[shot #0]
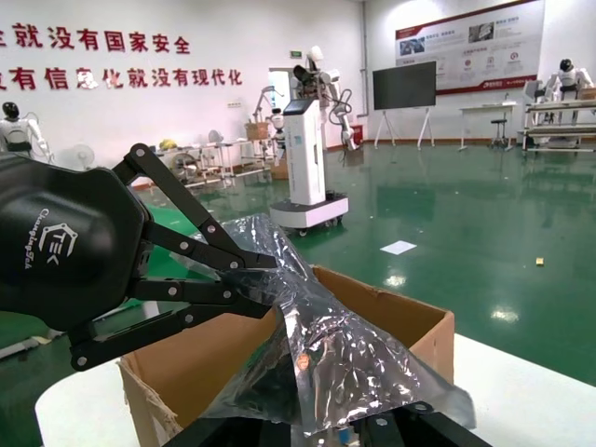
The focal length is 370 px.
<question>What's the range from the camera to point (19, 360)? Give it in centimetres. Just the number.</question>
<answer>190</answer>
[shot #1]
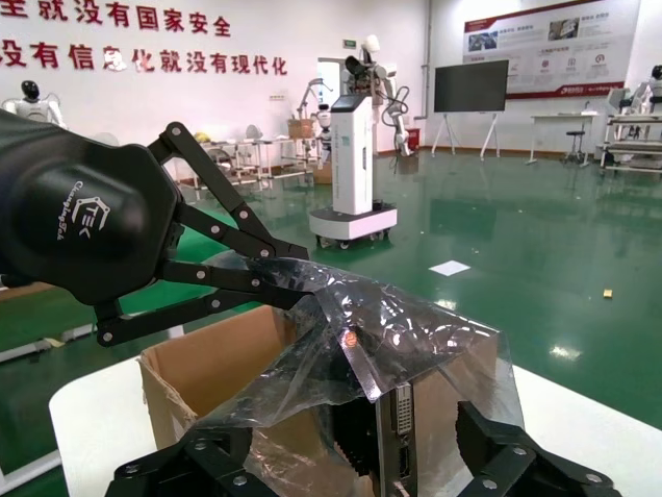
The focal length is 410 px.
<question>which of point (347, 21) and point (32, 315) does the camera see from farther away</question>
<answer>point (347, 21)</answer>
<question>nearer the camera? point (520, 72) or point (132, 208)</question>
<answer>point (132, 208)</answer>
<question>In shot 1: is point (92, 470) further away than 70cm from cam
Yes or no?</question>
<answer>No</answer>
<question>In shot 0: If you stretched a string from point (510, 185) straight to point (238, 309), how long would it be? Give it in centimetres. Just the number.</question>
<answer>442</answer>
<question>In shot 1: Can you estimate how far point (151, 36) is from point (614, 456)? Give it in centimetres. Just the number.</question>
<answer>541</answer>
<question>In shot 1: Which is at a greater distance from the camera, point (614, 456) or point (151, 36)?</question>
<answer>point (151, 36)</answer>
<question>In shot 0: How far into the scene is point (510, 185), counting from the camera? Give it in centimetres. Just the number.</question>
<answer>392</answer>
